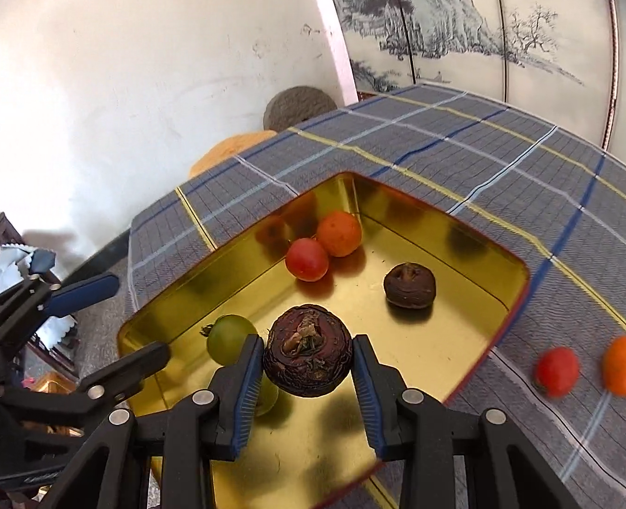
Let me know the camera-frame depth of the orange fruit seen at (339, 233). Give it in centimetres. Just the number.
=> 21.9
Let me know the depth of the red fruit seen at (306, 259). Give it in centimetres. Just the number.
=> 21.1
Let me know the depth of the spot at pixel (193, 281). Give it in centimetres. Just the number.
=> 20.5
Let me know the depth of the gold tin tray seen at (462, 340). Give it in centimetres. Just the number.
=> 16.3
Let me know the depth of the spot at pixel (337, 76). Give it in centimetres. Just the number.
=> 155.0
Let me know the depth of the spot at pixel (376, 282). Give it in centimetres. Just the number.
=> 21.4
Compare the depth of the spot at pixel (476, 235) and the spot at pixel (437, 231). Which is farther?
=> spot at pixel (437, 231)
